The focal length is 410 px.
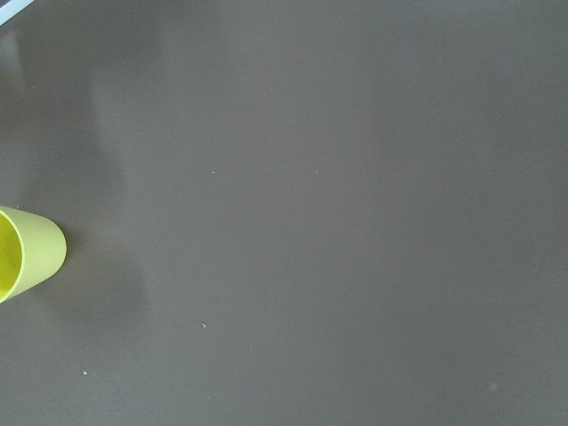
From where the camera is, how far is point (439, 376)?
36.7cm

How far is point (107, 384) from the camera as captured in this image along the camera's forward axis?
0.353 m

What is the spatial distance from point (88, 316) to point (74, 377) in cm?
5.3

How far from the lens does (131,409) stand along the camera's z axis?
354mm

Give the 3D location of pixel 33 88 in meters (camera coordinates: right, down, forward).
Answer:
(-0.214, -0.109, 0.351)

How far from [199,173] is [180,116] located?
52 mm

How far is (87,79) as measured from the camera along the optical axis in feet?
1.158

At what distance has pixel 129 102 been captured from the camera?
0.355 meters

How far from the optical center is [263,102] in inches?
14.18

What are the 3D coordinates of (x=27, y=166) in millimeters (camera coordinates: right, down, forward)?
(-219, -42, 350)

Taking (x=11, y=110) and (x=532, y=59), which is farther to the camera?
(x=532, y=59)

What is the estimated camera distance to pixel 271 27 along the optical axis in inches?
14.20

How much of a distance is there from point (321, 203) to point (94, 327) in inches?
8.76

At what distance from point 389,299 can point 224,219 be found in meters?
0.161

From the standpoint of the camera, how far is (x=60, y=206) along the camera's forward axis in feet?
1.154

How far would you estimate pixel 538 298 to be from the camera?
1.219ft

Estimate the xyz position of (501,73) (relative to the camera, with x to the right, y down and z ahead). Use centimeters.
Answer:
(19.6, -12.8, 37.1)

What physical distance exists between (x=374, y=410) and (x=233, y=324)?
0.146m

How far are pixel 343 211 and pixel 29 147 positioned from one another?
0.274 meters
